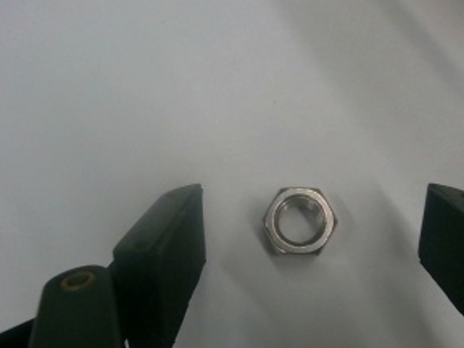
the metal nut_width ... 22 mm
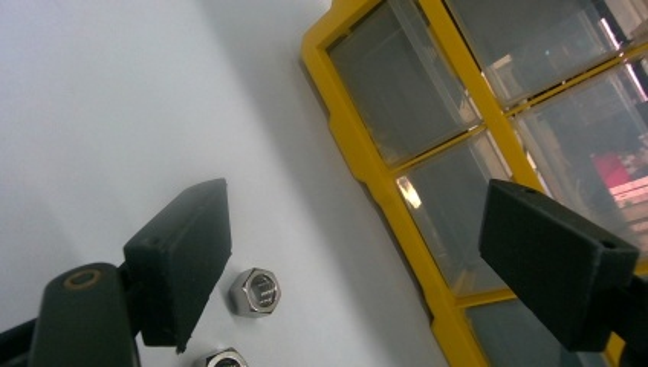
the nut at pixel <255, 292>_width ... 23 mm
